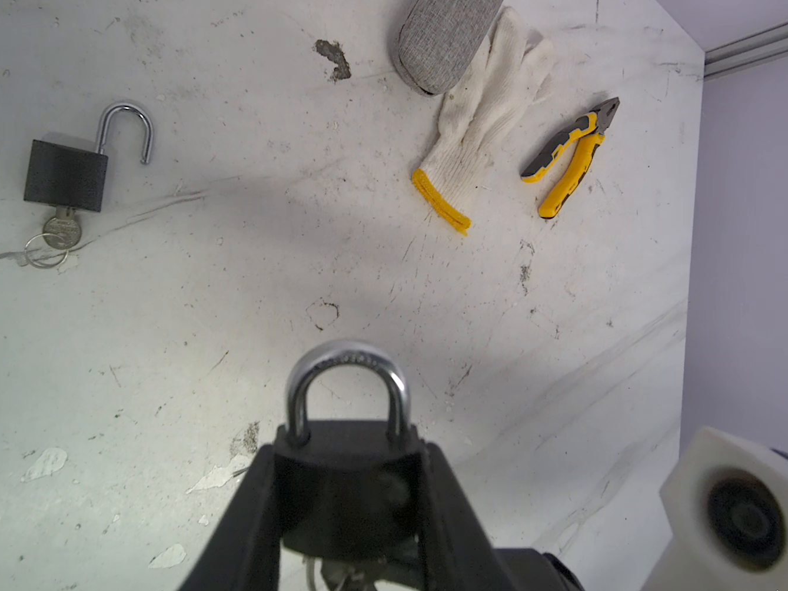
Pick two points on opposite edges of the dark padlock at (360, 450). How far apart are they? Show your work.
Actual size ≈ 3.1 cm
Endpoints: (274, 450), (421, 450)
Apparent size = 421 − 274 = 147 px
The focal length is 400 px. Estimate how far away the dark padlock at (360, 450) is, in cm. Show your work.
Depth = focal length × actual size ÷ apparent size = 400 × 3.1 ÷ 147 = 8.4 cm
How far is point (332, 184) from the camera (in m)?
0.28
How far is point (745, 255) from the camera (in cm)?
54.7
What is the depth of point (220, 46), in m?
0.25
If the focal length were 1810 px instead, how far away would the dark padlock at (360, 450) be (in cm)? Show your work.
Depth = focal length × actual size ÷ apparent size = 1810 × 3.1 ÷ 147 = 38.2 cm
